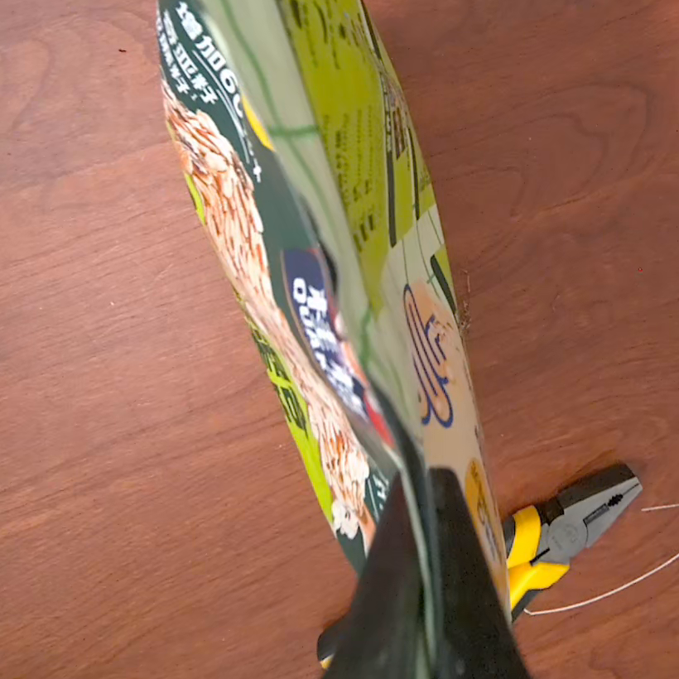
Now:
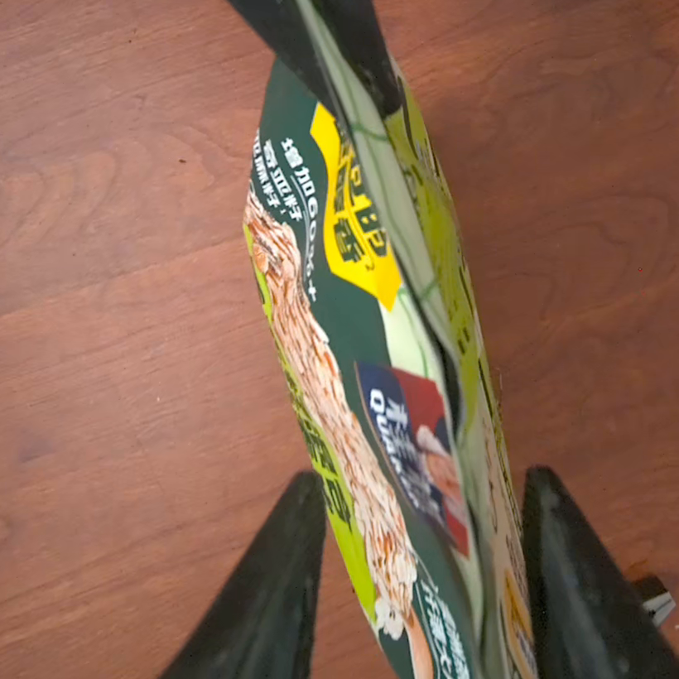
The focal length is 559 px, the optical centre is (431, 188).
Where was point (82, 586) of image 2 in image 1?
[46, 490]
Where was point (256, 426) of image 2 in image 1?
[217, 329]
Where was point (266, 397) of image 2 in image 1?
[226, 300]
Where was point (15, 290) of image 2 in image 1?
out of view
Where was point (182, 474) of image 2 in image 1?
[143, 378]
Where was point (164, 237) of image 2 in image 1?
[107, 133]
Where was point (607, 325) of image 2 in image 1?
[580, 220]
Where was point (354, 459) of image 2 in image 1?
moved
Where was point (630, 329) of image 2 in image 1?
[604, 224]
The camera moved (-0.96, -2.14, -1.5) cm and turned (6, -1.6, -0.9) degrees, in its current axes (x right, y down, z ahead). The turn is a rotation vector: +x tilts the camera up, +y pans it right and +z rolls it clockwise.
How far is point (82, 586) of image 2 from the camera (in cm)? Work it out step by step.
Same point in image 1: (46, 490)
Lens distortion: small, but non-square pixels can throw off triangulation
Depth ~ 27.4 cm
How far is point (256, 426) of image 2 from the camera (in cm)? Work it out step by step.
Same point in image 1: (217, 329)
Lens distortion: small, but non-square pixels can throw off triangulation
Depth ~ 28.2 cm
